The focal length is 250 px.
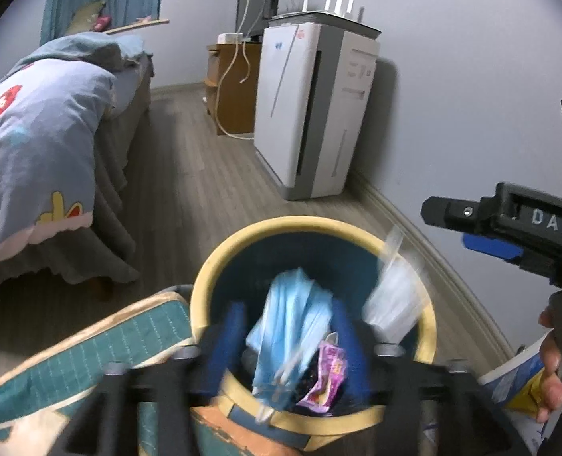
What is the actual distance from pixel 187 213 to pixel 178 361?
70.2 cm

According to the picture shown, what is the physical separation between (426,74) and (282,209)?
23.95 inches

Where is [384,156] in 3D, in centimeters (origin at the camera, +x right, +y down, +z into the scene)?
(33.4, -23.5, 72.4)

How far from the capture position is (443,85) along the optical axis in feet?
1.483

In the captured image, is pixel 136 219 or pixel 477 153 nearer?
pixel 477 153

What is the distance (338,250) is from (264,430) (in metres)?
0.248

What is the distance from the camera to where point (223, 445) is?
14.1cm

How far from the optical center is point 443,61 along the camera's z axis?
0.421 m

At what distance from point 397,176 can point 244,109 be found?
835 millimetres

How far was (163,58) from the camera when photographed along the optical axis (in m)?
1.988

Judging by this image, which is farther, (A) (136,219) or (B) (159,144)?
(B) (159,144)

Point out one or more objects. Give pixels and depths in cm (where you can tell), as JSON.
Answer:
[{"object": "blue quilt", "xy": [29, 148]}, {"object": "pink wrapper", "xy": [328, 380], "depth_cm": 31.2}, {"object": "blue face mask", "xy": [292, 316]}, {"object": "white air purifier", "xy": [312, 116], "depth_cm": 63.5}]

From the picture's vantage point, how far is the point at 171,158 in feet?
3.227

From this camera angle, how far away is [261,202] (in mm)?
796

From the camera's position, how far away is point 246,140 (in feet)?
3.866

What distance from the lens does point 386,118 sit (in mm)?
672

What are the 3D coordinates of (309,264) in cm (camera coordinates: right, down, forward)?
(4.2, 5.3, 35.7)

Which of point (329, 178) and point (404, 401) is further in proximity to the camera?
point (329, 178)
